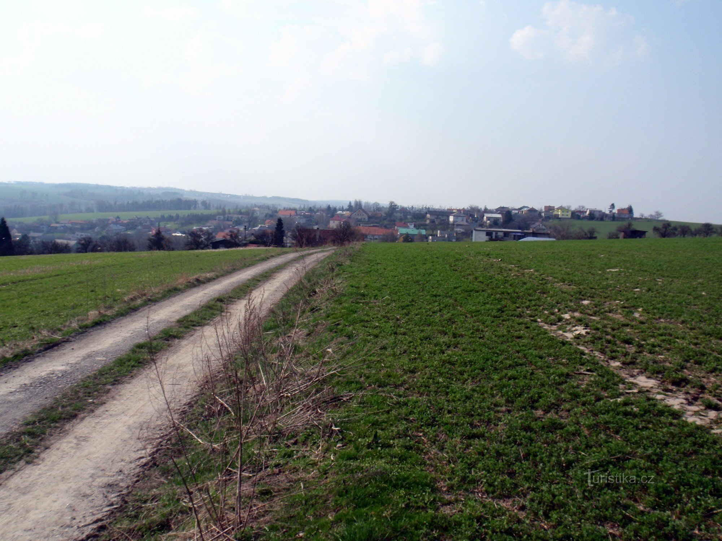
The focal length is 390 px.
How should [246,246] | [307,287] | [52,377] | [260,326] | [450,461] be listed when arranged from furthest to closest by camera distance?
[246,246], [307,287], [52,377], [260,326], [450,461]

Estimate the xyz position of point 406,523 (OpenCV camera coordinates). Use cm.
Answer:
(45, 253, 390)

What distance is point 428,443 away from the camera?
5.33 metres

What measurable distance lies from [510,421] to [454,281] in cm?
1046

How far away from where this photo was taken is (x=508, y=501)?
422cm

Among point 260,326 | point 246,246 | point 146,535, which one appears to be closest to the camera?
point 146,535

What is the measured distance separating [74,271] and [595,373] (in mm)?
27457

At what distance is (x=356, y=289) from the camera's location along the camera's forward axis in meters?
15.0

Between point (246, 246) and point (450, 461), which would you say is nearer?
point (450, 461)

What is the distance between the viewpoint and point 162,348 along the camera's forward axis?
9961 mm

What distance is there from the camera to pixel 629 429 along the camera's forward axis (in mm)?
5289

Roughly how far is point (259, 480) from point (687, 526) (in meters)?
4.44

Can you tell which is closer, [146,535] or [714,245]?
[146,535]

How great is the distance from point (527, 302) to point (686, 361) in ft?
16.2

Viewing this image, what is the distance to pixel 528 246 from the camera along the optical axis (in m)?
31.8

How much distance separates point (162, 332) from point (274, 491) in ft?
26.2

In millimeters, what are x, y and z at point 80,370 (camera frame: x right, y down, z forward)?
(-5986, 2136, 8352)

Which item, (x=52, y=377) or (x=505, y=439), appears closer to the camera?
(x=505, y=439)

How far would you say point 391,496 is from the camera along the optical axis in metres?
4.33

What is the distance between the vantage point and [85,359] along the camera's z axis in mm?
9023

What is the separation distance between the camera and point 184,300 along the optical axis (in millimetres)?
15484

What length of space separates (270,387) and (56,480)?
2782 millimetres

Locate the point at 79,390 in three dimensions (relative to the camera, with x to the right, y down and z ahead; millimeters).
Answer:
(-5322, 2277, 7406)
